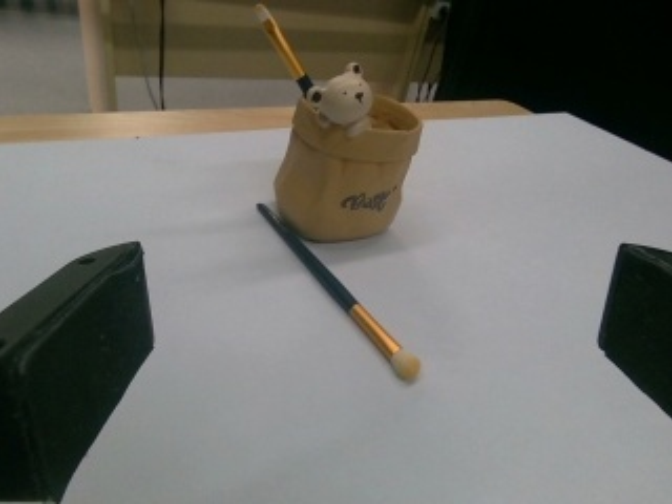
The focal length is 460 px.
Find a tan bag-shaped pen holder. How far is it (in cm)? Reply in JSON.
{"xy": [341, 173], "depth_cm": 25.9}
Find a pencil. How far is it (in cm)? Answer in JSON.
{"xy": [404, 360], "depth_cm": 21.4}
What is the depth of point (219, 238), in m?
0.274
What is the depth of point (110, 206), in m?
0.279
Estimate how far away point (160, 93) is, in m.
1.502
